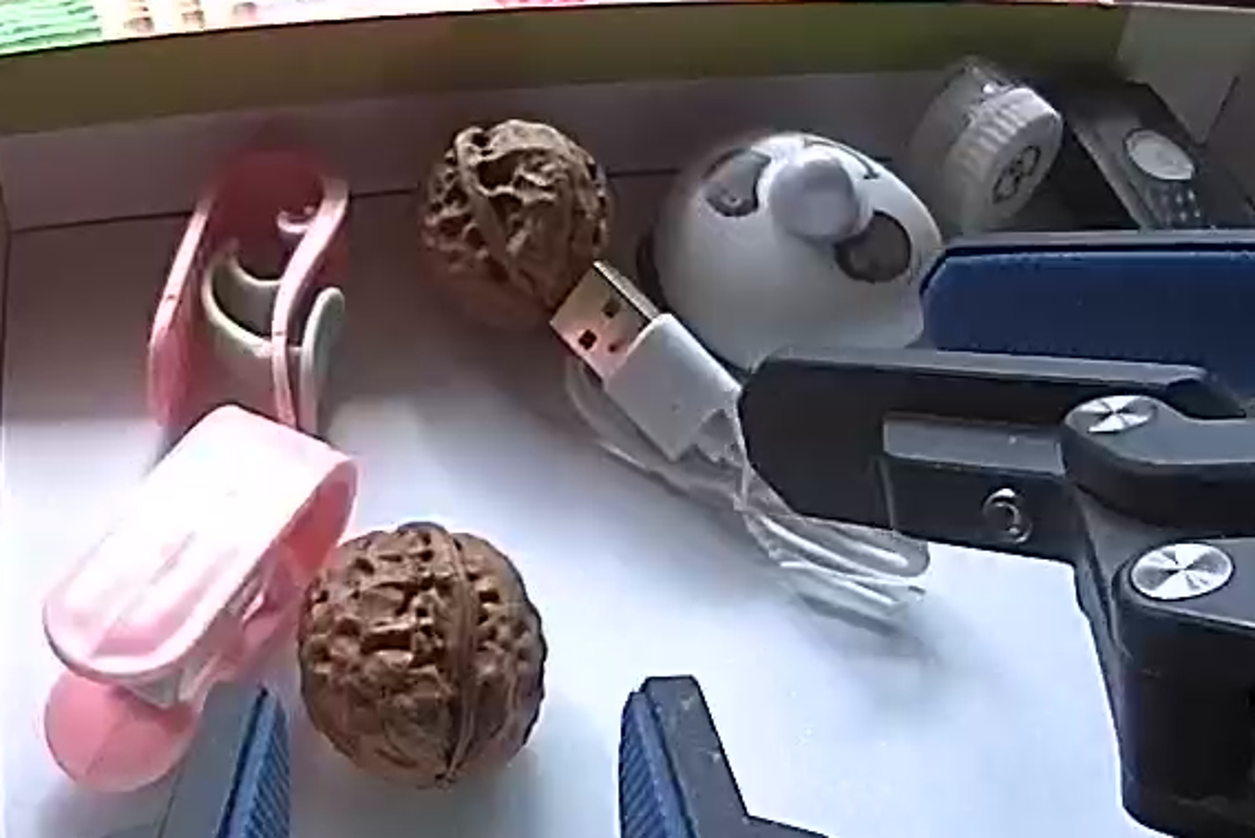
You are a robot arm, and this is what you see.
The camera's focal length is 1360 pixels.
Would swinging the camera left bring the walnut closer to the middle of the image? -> yes
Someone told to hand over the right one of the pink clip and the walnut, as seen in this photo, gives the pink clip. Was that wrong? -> yes
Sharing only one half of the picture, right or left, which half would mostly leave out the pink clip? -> right
